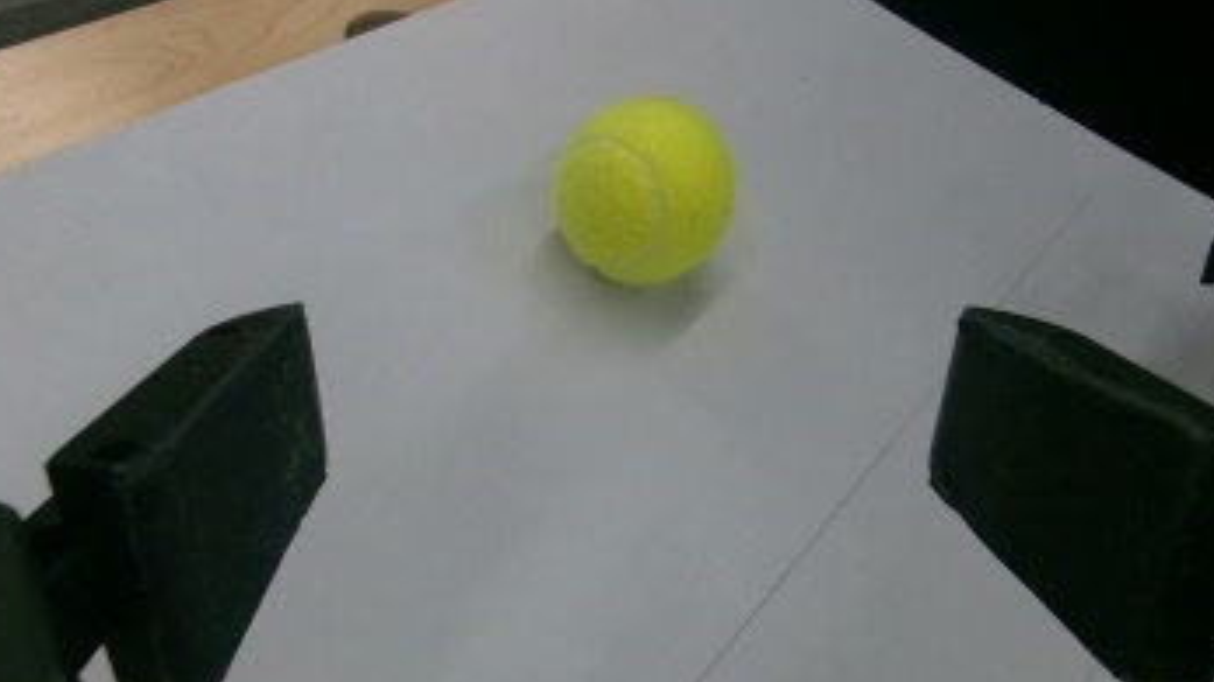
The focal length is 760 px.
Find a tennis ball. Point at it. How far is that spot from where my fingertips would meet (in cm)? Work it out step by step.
Where the fingertips would meet: at (614, 379), depth ~ 10.8 cm
Tennis ball: at (645, 173), depth ~ 25.2 cm
Ahead = object depth - fingertip depth = 25.2 - 10.8 = 14.4 cm
Right of the fingertips ~ 1.7 cm
Down from the fingertips ~ -7.5 cm
Straight-line distance = sqrt(ahead**2 + right**2 + down**2) = sqrt(14.4**2 + 1.7**2 + (-7.5)**2) = 16.3 cm
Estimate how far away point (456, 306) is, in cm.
27.8
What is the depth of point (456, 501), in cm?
23.5
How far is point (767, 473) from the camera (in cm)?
26.2
